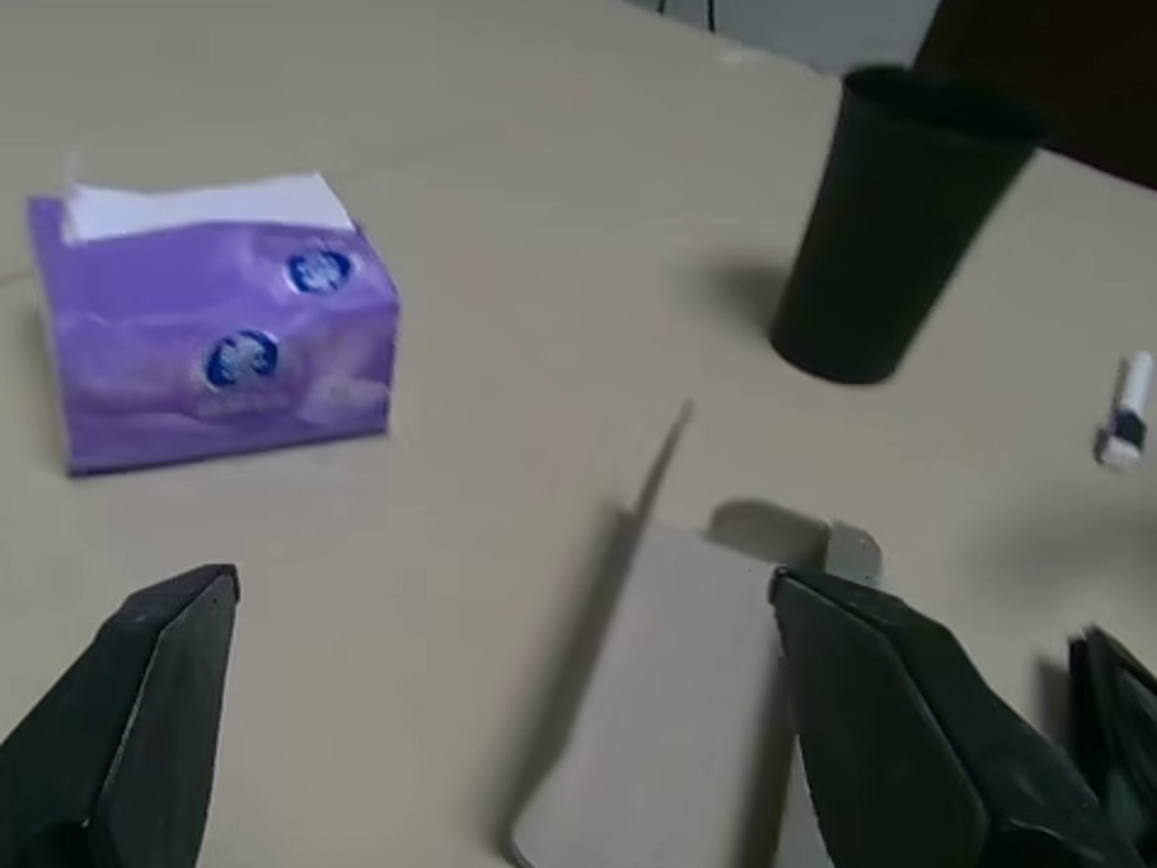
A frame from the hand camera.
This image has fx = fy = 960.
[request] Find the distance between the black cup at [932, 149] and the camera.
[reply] approximately 13.9 in
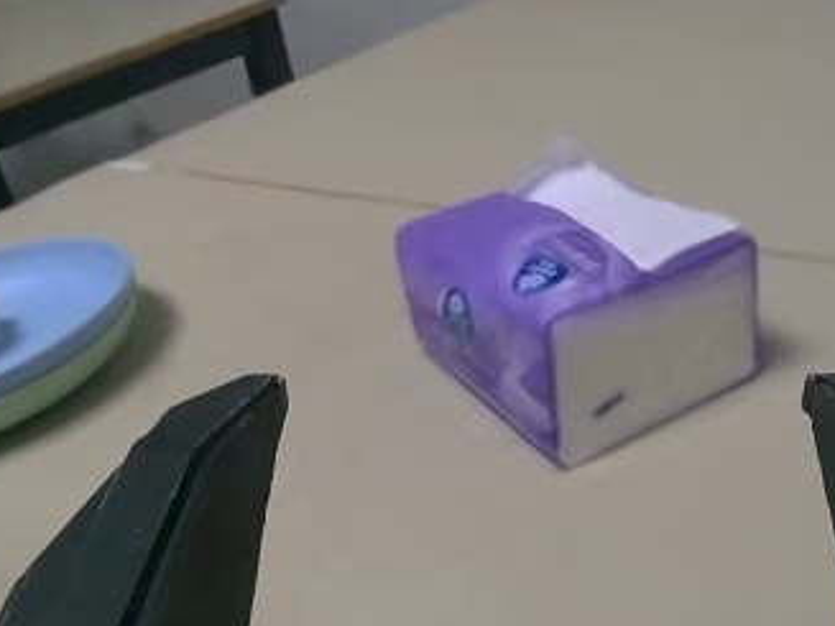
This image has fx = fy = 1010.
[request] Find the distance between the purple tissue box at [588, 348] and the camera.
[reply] approximately 13.6 in
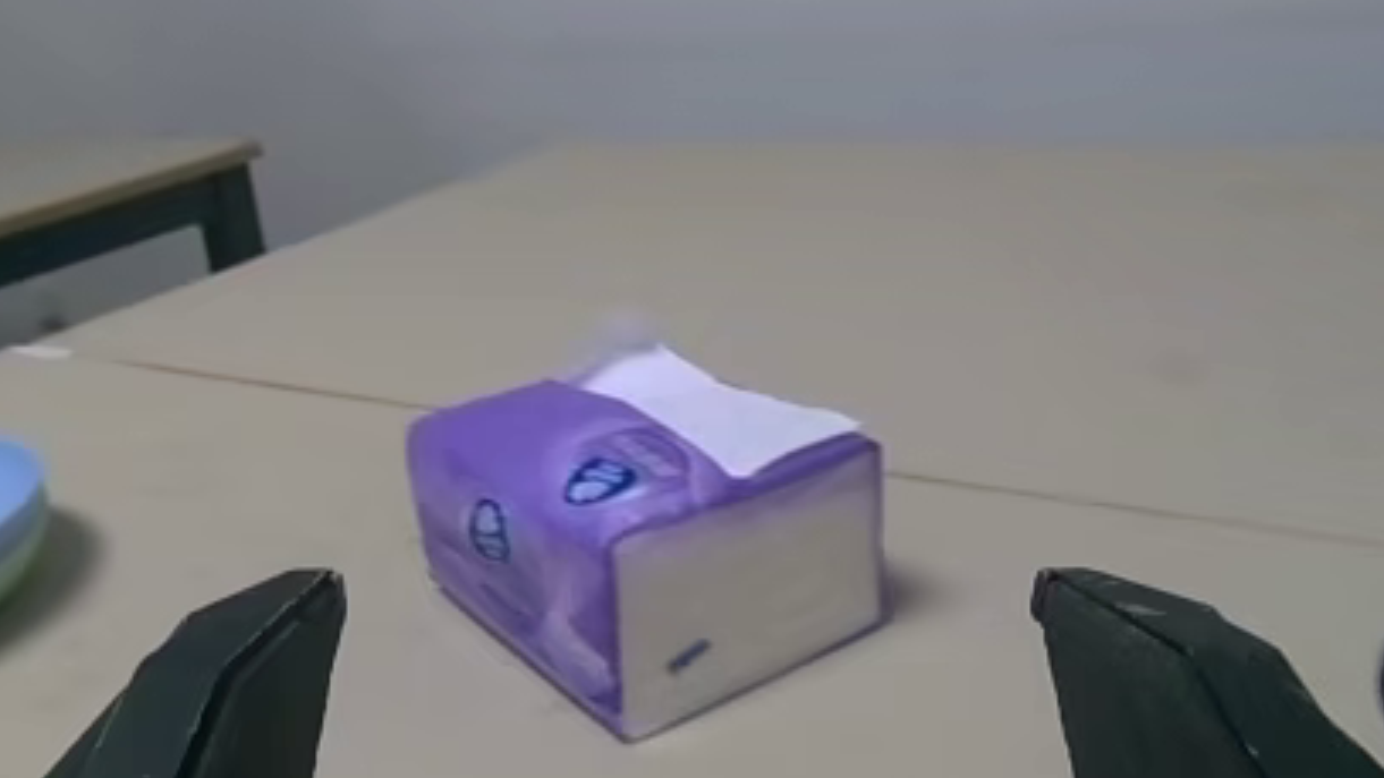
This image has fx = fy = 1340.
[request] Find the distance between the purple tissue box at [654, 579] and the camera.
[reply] approximately 13.6 in
